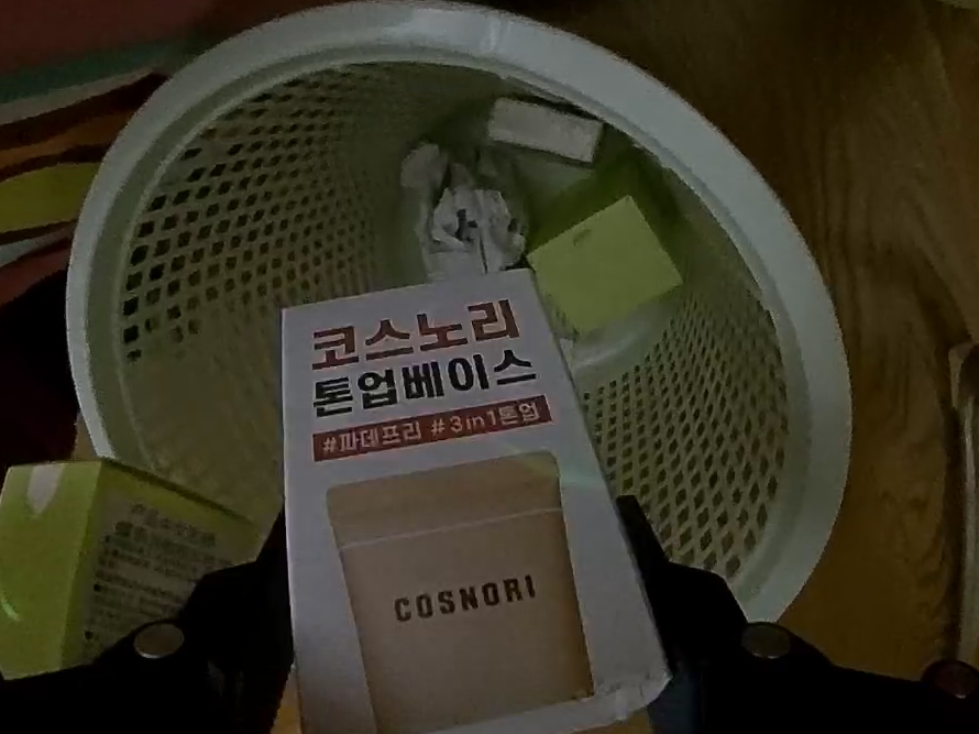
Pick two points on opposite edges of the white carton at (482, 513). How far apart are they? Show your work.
True size ≈ 5.1 cm
Edge pixels: (288, 546), (608, 492)
Size in pixels = √((608 − 288)² + (546 − 492)²) = 325 px
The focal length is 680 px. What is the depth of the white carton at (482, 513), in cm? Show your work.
Distance from the camera = focal length × true size / size in pixels = 680 × 5.1 / 325 = 10.7 cm
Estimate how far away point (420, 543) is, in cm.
10.0
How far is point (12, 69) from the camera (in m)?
0.106
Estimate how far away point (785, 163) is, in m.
0.346
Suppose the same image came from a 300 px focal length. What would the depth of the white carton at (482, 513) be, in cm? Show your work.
Distance from the camera = focal length × true size / size in pixels = 300 × 5.1 / 325 = 4.7 cm
